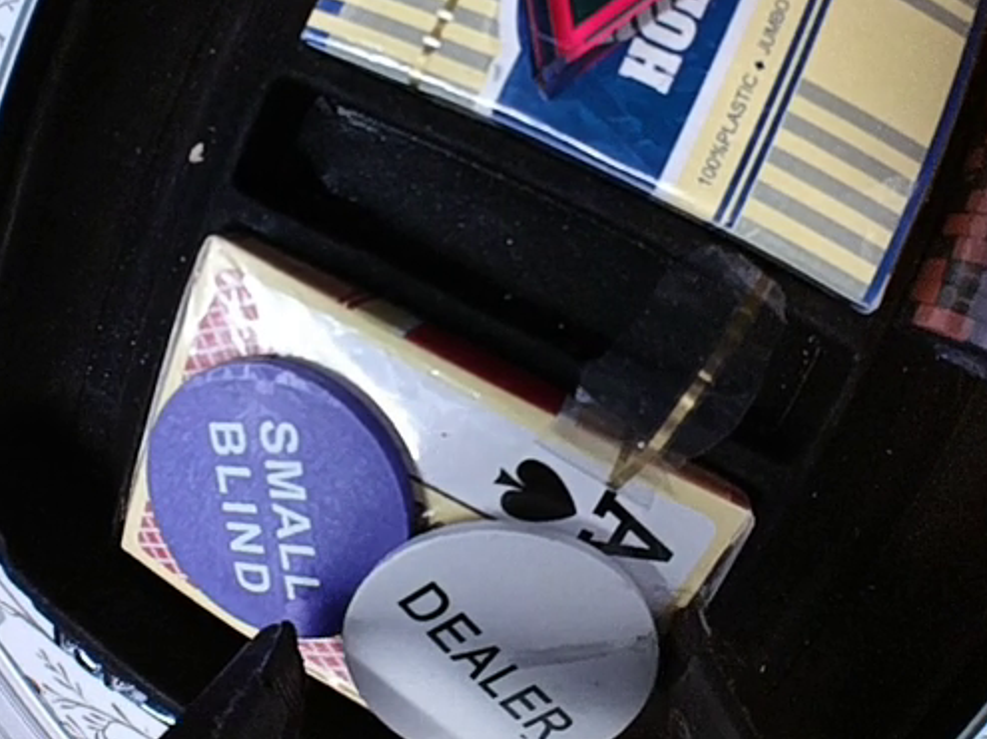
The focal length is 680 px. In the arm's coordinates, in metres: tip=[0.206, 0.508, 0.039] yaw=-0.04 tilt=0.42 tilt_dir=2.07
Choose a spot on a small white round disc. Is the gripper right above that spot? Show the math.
Small white round disc: at (499, 642)
Where the gripper would land: (482, 656)
Error right in the picture ≈ 0.003 m
Error up in the picture ≈ 0.005 m
Picture right, in the arm's axes = (cos(yaw), sin(yaw)) = (cos(-0.04), sin(-0.04)) = (0.999, -0.040)
Picture up, in the arm's axes = (-sin(yaw), cos(yaw)) = (0.040, 0.999)
Move = error right × picture right + error up × picture up = 0.003 × (0.999, -0.040) + 0.005 × (0.040, 0.999) = (0.003, 0.005) m
Target = tip + move = (0.206, 0.508) + (0.003, 0.005) = (0.209, 0.513) m
Distance to move = √(0.003² + 0.005²) = 0.006 m
Lined up (within 0.02 m)? 0.006 < 0.02, so yes
